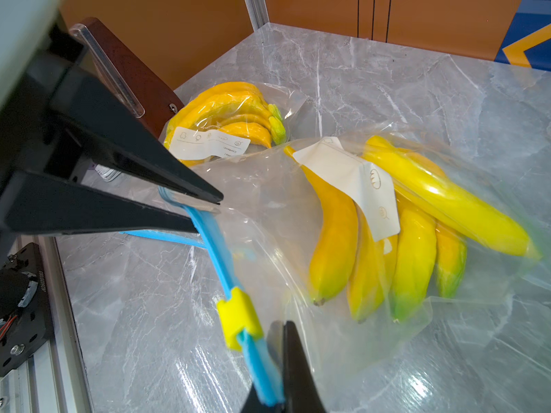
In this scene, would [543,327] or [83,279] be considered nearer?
[543,327]

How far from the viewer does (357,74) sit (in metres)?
0.444

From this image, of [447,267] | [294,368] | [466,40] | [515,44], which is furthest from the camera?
[466,40]

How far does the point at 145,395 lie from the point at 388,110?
1.573ft

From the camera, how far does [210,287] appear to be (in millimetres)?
297

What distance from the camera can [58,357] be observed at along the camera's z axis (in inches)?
12.09

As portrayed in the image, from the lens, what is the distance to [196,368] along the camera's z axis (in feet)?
0.832

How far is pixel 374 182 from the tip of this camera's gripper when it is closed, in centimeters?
13.1

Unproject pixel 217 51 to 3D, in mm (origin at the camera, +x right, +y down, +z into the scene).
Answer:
(-172, -429, 684)

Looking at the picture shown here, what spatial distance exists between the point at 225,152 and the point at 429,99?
33.6 cm

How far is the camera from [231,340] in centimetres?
7.7

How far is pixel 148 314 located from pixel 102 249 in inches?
6.26

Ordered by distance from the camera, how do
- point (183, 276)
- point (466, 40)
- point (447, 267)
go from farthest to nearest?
1. point (466, 40)
2. point (183, 276)
3. point (447, 267)

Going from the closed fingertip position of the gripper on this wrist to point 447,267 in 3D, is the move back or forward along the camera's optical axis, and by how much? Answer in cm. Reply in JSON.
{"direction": "forward", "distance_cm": 8.7}

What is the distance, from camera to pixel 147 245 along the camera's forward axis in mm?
362

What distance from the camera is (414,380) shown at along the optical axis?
198 mm

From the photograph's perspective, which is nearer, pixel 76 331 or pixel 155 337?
pixel 155 337

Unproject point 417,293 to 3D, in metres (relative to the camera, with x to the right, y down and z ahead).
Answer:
(0.112, 0.064, 0.180)

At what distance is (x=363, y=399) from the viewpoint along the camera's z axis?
20.2cm

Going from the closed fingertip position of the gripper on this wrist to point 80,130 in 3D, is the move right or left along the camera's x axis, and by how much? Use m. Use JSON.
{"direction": "left", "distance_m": 0.081}

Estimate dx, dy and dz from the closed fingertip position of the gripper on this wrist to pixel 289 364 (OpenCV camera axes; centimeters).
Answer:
(0.0, -0.4, -2.5)

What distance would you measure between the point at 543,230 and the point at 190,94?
667mm

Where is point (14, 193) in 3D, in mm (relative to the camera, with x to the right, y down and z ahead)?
(-92, -4, 84)

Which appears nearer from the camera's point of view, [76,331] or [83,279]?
[76,331]

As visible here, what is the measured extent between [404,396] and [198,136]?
0.399 meters

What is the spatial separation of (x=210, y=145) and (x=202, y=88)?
295 millimetres

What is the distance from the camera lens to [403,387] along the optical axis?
198 millimetres
